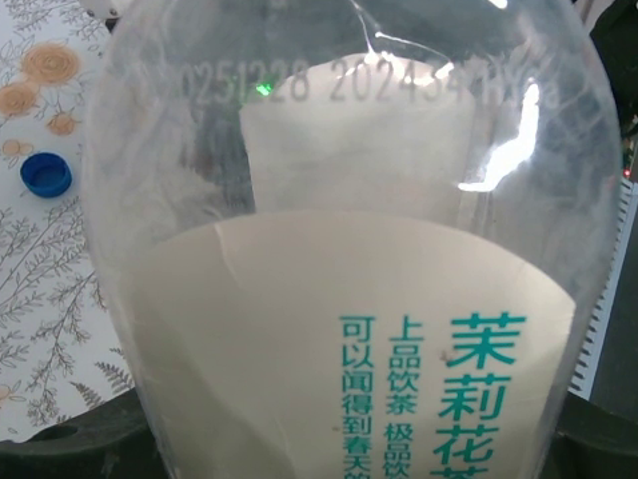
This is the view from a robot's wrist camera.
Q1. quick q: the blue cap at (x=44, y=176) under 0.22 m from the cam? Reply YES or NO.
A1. NO

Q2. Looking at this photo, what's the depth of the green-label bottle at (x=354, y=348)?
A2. around 0.056 m

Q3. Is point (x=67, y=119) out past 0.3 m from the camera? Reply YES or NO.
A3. YES

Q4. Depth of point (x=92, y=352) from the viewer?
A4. around 0.348 m

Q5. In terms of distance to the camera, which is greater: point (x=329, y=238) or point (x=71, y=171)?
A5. point (x=71, y=171)

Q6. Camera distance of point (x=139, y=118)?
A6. around 0.064 m

